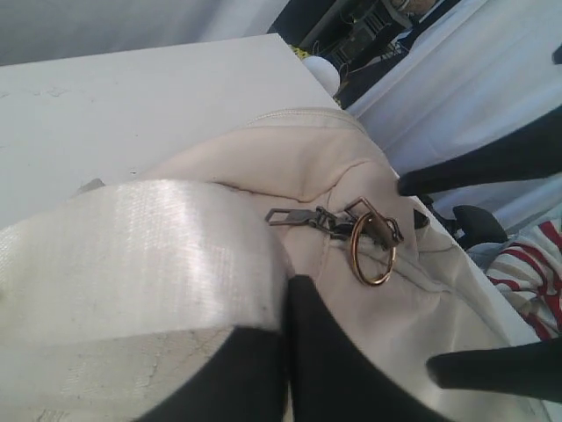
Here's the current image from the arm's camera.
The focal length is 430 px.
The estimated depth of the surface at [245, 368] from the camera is 74 mm.
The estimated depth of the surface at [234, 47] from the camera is 686 mm.
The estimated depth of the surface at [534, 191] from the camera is 2332 mm.
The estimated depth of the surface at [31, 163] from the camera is 348 mm.
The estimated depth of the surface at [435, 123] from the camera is 2384 mm.
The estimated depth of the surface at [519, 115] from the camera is 2114 mm.
